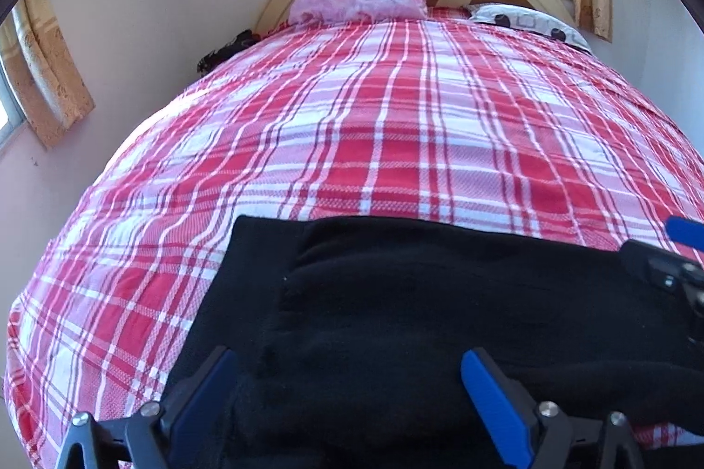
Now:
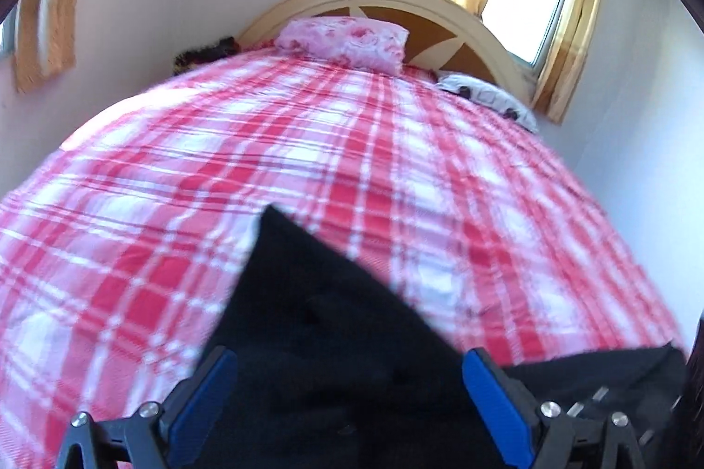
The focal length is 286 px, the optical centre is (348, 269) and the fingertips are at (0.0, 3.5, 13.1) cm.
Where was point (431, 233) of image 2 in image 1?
[476, 177]
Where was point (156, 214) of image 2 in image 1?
[150, 230]
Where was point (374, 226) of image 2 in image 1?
[394, 182]
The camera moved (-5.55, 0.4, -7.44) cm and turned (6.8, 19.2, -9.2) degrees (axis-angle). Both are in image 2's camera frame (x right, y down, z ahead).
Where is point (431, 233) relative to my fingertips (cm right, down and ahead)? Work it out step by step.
Same point in image 1: (476, 177)
Lens distortion: too large to triangulate
Depth by eye ≈ 30.5 cm
Right of the camera ≈ 9.3 cm
Down from the camera ≈ -3.9 cm
From the fingertips = (right, down, depth) − fingertips = (9.3, -3.9, 30.5) − (0.0, 3.5, 13.1) = (9.3, -7.4, 17.4) cm
Between the fingers? no
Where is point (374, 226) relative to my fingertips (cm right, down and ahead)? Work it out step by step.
Same point in image 1: (394, 182)
Lens distortion: small
Corrected for the turn = (394, 182) rotated by (-6.8, -19.2, 9.2) degrees = (308, 219)
Disparity in x = 308 − 374 = -66 px
Pixels from centre = 308 − 348 = -40 px
Depth = (focal length × move right − pixels from centre × move ahead) / disparity = (286 × (-5.55) − (-40) × (-7.44)) / (-66) = (-1587.3 − 297.6) / (-66) = -1884.9 / (-66) = 28.6 cm
Right of the camera = (x − centre x) × depth / focal length = (374 − 348) × 28.6 / 286 = 2.6 cm
Down from the camera = (y − centre y) × depth / focal length = (226 − 269) × 28.6 / 286 = -4.3 cm
From the fingertips = (right, down, depth) − fingertips = (2.6, -4.3, 28.6) − (0.0, 3.5, 13.1) = (2.6, -7.8, 15.5) cm
Between the fingers? no
